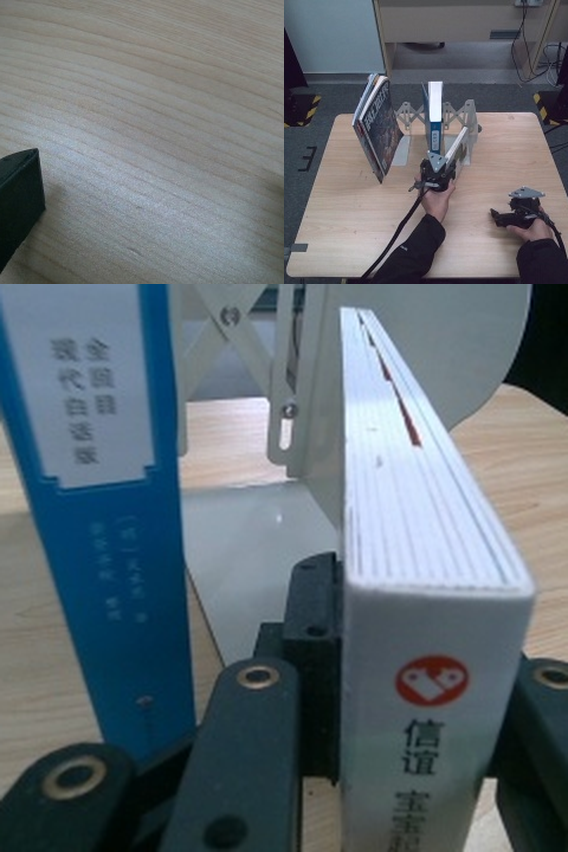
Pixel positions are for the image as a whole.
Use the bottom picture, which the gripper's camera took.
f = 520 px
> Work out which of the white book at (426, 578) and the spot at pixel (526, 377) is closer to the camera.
The white book at (426, 578).
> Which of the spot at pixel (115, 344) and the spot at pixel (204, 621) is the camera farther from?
The spot at pixel (204, 621).
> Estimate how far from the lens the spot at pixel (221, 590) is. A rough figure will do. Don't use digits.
Two hundred forty-eight millimetres.
